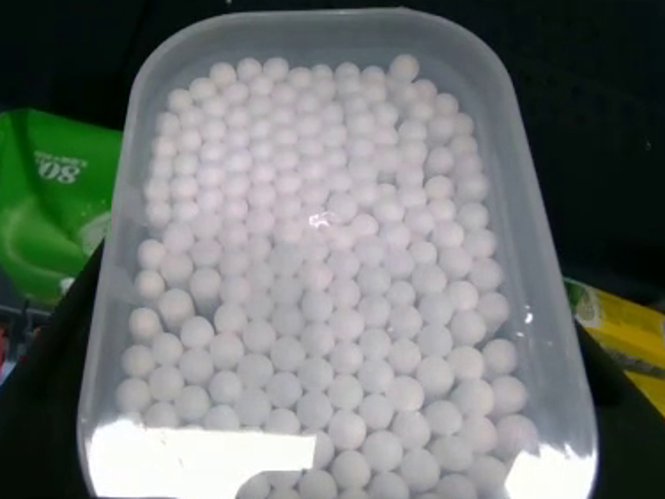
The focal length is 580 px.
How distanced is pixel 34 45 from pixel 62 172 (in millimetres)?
207

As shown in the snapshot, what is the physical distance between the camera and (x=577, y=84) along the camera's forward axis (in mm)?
500

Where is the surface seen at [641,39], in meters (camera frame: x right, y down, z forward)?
(0.224, -0.155, 0.463)

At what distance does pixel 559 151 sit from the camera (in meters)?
0.532

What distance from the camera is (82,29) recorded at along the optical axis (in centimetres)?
39.5

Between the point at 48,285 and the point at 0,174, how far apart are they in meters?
0.051

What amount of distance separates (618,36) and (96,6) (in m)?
0.385

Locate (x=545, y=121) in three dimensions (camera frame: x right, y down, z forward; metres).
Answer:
(0.179, -0.110, 0.528)

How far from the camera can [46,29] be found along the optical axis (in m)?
0.383

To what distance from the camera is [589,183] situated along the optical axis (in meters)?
0.532

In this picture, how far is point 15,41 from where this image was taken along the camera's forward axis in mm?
369

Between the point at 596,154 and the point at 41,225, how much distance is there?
0.477 meters

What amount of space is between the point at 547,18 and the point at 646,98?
122 mm

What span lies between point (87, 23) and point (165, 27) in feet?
0.192

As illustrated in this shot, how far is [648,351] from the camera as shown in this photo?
0.379 m

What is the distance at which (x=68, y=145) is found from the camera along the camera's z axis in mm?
233

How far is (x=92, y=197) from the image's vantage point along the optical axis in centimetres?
22.5

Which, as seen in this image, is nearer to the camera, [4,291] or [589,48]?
[4,291]

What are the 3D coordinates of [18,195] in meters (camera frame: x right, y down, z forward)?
(-0.120, -0.021, 0.209)
